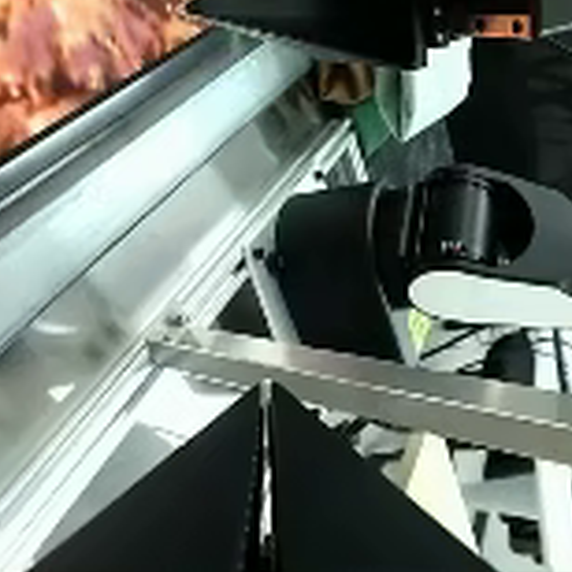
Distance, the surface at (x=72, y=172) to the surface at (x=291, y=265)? Around 7.5 in
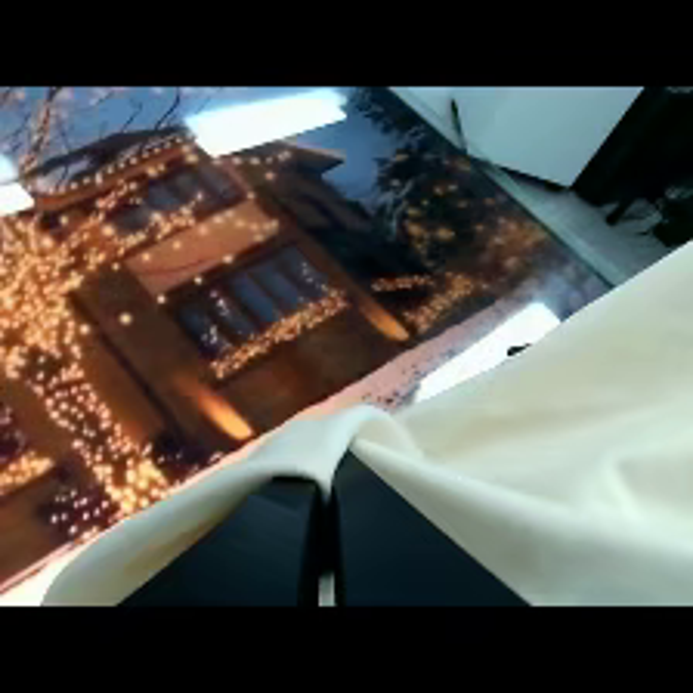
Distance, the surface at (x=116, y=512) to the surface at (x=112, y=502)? Around 0.3 in
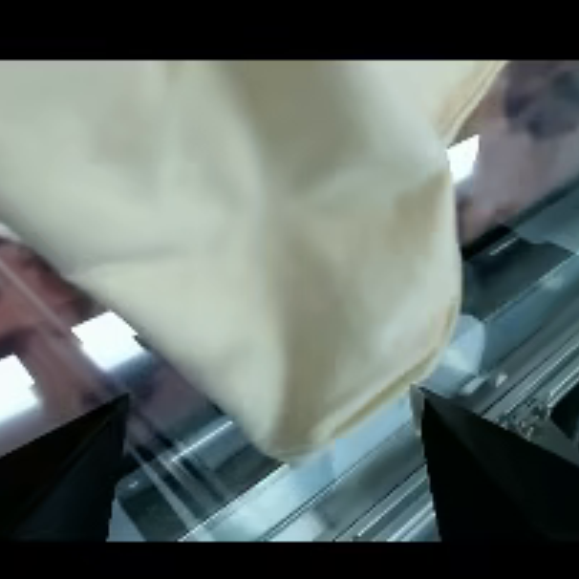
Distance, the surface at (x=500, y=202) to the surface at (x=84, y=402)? Around 9.7 in
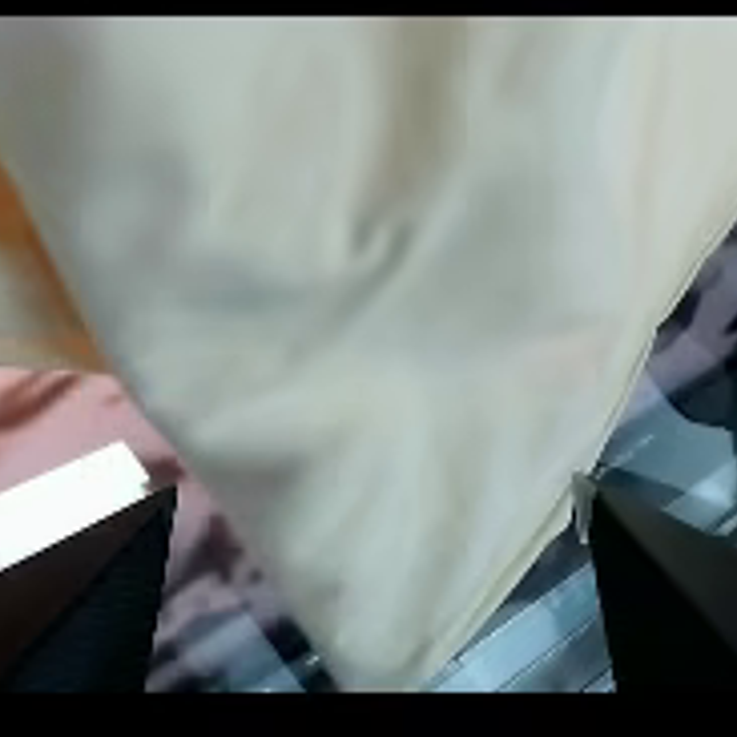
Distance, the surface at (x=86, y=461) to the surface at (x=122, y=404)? Around 0.6 in
